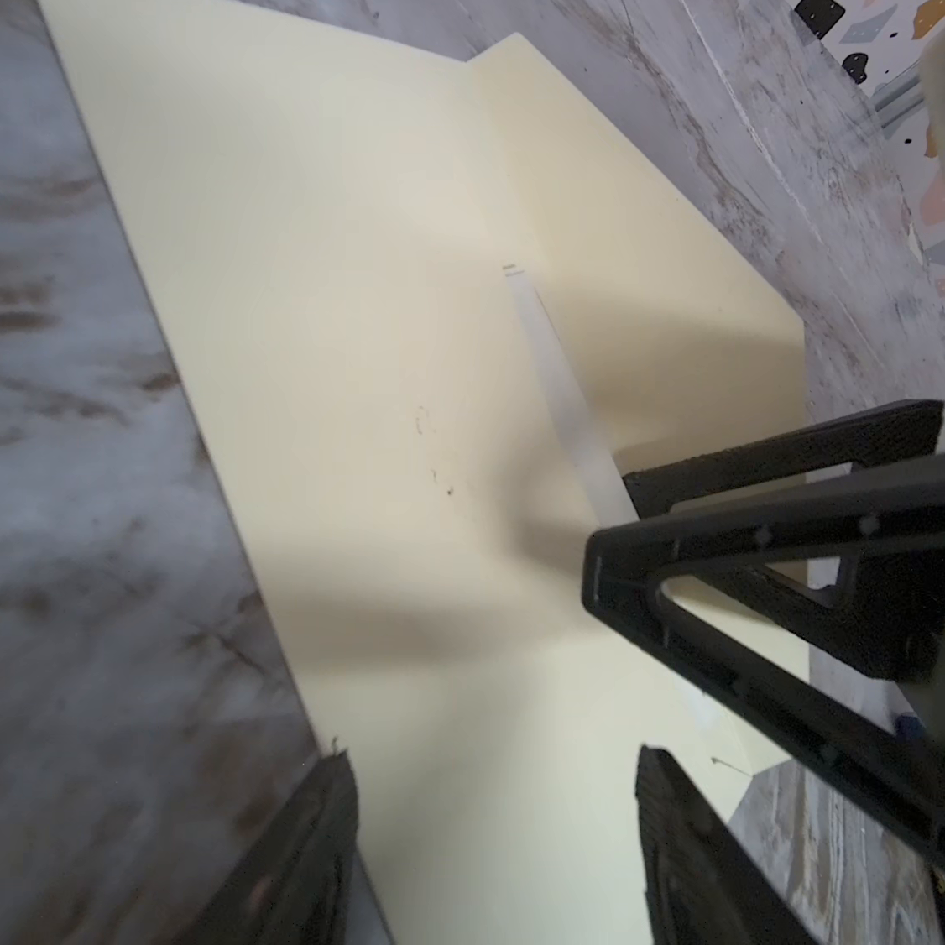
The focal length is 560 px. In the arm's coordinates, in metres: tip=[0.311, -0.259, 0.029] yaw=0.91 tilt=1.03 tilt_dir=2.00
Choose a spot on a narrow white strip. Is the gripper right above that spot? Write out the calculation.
Narrow white strip: pixel (560, 375)
Where the gripper would land: (432, 786)
Offset right in the image ≈ 0.033 m
Offset up in the image ≈ 0.094 m
Image right, in the arm's axes = (cos(yaw), sin(yaw)) = (cos(0.91), sin(0.91)) = (0.614, 0.790)
Image up, in the arm's axes = (-sin(yaw), cos(yaw)) = (-0.790, 0.614)
Move = offset right × image right + offset up × image up = 0.033 × (0.614, 0.790) + 0.094 × (-0.790, 0.614) = (-0.054, 0.084) m
Target = tip + move = (0.311, -0.259) + (-0.054, 0.084) = (0.257, -0.175) m
Distance to move = √((-0.054)² + 0.084²) = 0.100 m
Lined up (within 0.02 m)? 0.100 ≥ 0.02, so no
